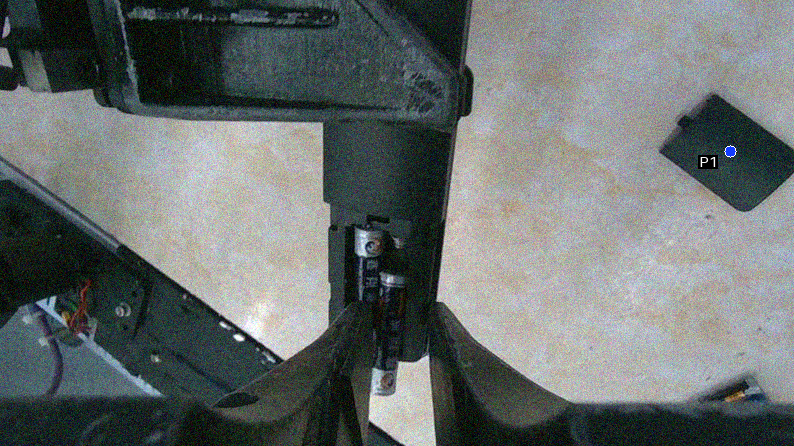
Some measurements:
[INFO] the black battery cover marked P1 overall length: 0.062 m
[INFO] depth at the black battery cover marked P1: 0.237 m
